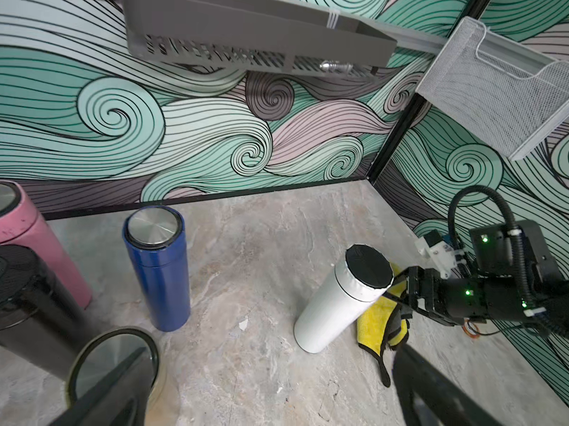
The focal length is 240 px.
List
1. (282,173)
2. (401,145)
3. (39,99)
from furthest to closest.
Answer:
1. (401,145)
2. (282,173)
3. (39,99)

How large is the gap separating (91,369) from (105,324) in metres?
0.265

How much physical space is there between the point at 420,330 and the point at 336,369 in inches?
8.68

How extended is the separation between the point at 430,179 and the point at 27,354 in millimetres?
894

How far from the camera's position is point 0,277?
18.9cm

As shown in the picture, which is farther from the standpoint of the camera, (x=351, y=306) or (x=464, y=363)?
(x=464, y=363)

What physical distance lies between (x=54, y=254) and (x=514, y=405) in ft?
2.649

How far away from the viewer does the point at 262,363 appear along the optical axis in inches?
15.83

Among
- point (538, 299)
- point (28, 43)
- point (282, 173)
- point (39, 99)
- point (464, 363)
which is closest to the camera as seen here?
point (538, 299)

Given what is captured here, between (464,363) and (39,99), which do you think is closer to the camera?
(39,99)

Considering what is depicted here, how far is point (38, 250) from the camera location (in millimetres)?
267

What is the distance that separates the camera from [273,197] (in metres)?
0.683

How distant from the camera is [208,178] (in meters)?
0.623

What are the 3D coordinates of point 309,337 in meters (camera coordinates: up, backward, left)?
(-0.197, -0.402, -0.041)

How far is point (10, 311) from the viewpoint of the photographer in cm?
18.6

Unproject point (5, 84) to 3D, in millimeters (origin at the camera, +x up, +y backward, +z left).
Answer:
(184, -344, 426)

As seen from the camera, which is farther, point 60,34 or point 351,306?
point 60,34

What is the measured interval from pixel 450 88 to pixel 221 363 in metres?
0.732

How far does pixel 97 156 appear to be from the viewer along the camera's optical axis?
1.538 ft

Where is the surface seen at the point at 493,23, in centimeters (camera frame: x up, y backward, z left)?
(40.3, -57.6, -47.2)

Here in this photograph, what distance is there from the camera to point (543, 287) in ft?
0.924

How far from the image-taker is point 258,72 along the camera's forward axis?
49.9 centimetres

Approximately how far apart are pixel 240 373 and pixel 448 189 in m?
0.694
